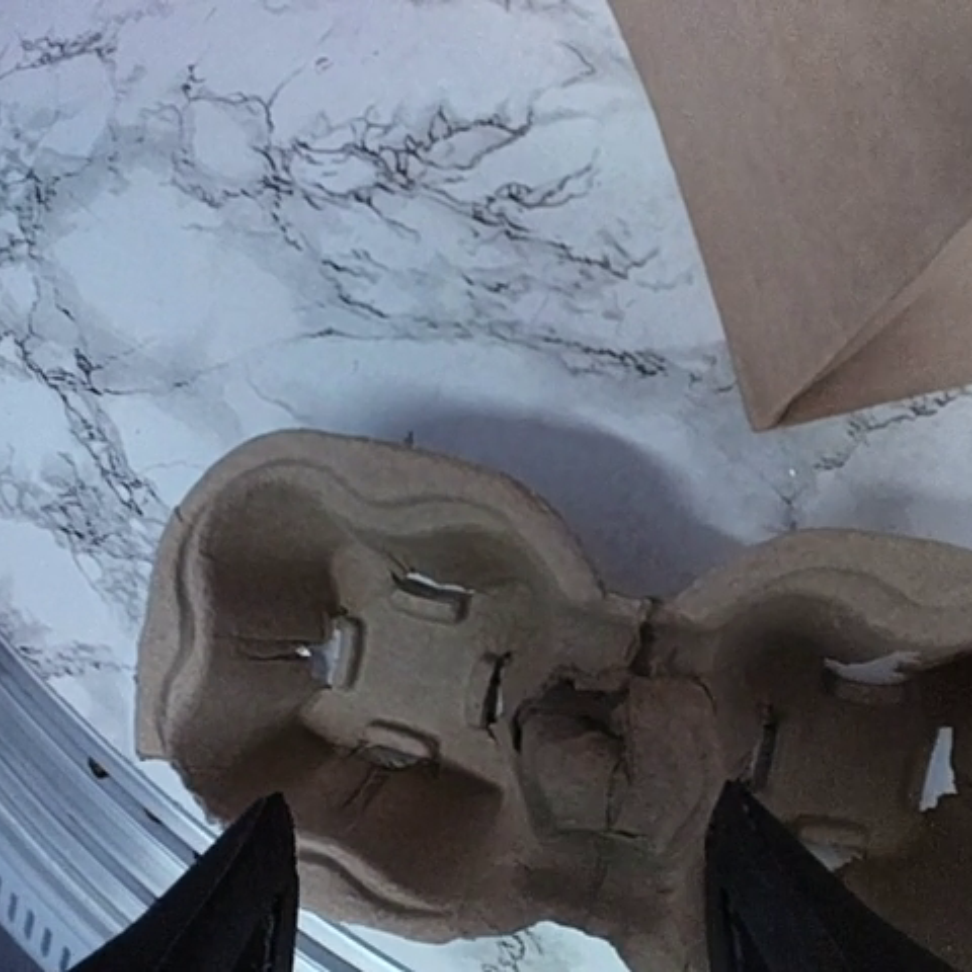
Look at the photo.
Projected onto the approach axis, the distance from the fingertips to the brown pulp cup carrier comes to 0.04 metres.
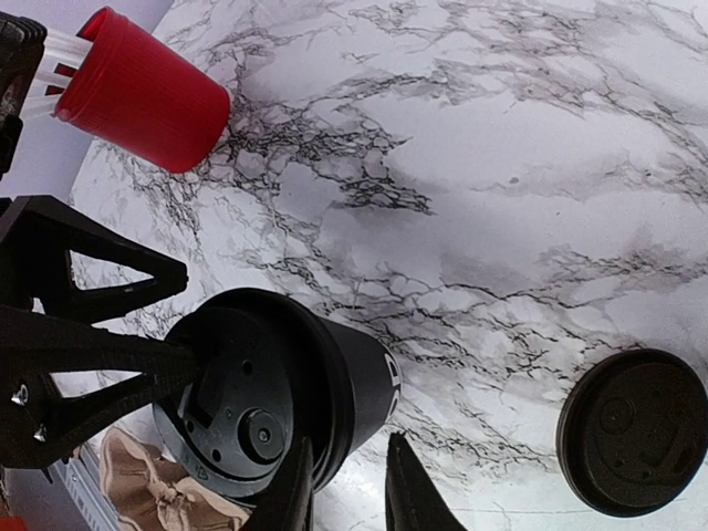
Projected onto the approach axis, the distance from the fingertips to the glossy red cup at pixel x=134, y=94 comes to 0.23 metres.
